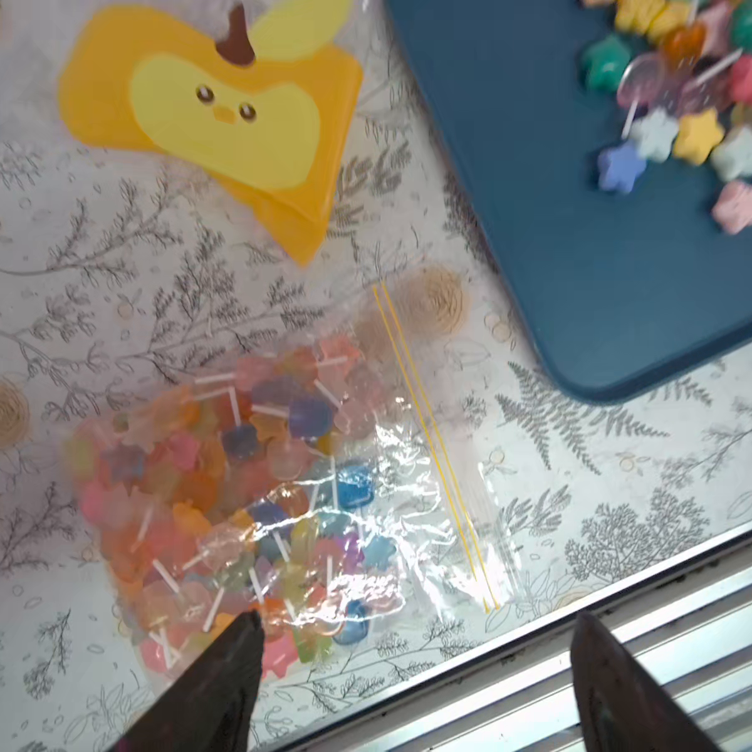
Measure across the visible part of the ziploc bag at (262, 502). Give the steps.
Actual size ≈ 19.9 cm
Endpoints: (102, 554), (463, 438)
Size in pixels = √((463 − 102)² + (554 − 438)²) = 379 px
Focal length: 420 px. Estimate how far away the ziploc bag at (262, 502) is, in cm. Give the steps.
Depth = focal length × actual size ÷ size in pixels = 420 × 19.9 ÷ 379 = 22.1 cm
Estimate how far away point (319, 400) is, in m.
0.233
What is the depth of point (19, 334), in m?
0.242
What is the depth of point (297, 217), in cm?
22.7
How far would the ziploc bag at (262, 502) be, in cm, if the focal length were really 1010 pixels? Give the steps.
Depth = focal length × actual size ÷ size in pixels = 1010 × 19.9 ÷ 379 = 53.0 cm
